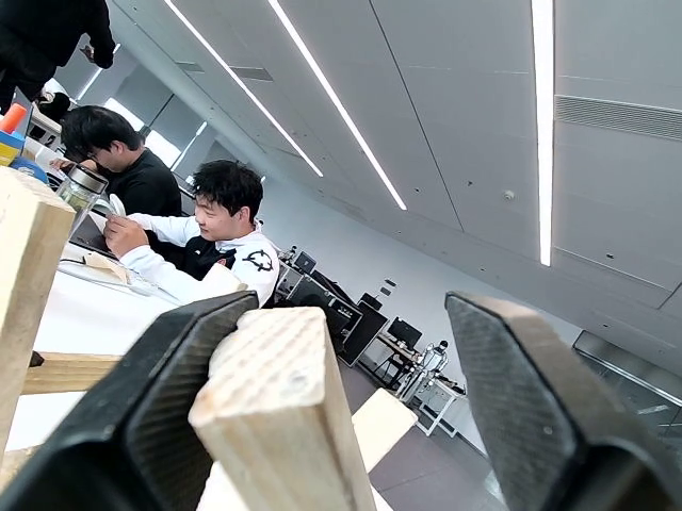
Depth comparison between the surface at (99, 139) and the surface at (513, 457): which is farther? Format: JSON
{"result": "surface at (99, 139)"}

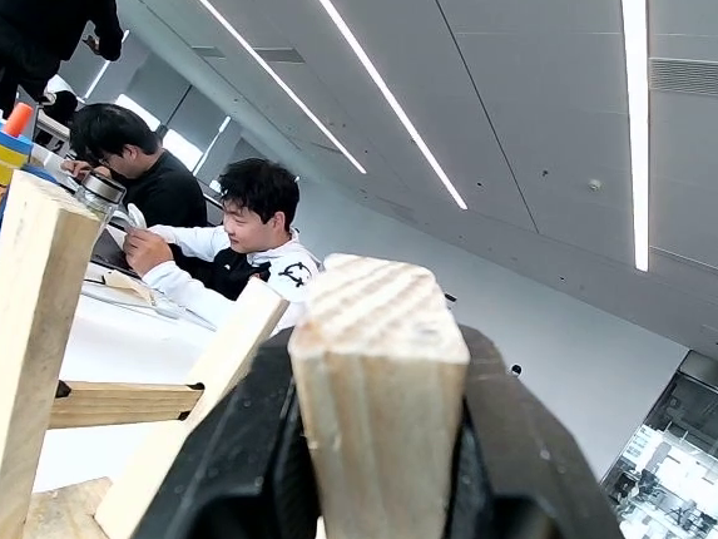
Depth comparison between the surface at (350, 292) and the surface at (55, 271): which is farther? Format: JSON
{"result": "surface at (55, 271)"}

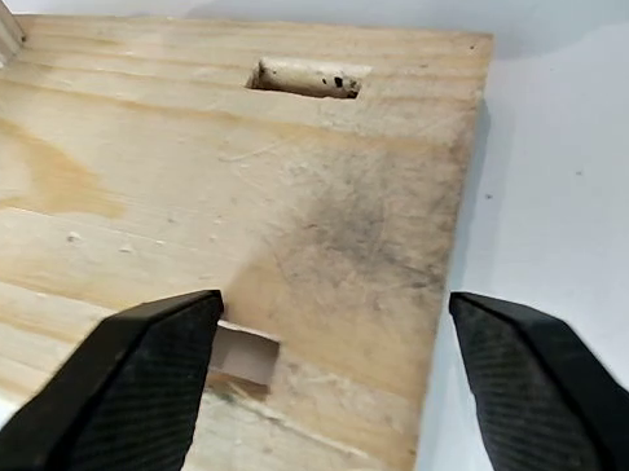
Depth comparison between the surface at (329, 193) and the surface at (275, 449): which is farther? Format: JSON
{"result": "surface at (329, 193)"}

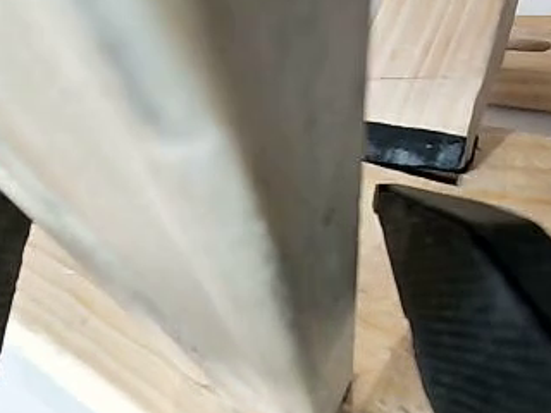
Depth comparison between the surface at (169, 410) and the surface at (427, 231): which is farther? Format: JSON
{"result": "surface at (169, 410)"}

